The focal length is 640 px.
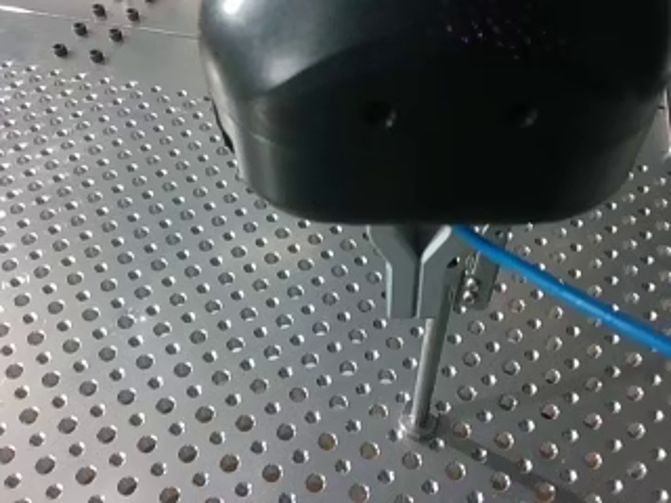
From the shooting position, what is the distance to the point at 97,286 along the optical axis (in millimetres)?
357

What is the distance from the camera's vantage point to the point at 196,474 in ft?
0.945

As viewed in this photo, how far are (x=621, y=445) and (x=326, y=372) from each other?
144 millimetres

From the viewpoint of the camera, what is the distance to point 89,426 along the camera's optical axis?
0.304 meters

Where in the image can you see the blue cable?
(628, 325)

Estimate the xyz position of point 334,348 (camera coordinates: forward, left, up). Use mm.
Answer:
(332, 1, -51)

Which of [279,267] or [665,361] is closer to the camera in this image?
[665,361]

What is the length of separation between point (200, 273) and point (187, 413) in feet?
0.280

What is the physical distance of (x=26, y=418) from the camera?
311 millimetres

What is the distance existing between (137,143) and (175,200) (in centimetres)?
6.1

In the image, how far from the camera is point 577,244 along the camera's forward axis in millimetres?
369

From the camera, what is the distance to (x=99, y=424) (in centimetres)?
30.4

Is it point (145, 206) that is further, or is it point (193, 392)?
point (145, 206)

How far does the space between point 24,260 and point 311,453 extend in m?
0.202

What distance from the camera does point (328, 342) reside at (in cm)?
33.0

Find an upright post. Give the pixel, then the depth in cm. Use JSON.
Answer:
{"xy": [426, 367], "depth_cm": 25.5}

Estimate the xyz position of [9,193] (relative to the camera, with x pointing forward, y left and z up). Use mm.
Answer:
(405, 200, 35)

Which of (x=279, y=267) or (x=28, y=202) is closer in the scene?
(x=279, y=267)

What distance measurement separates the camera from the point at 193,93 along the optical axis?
18.39 inches
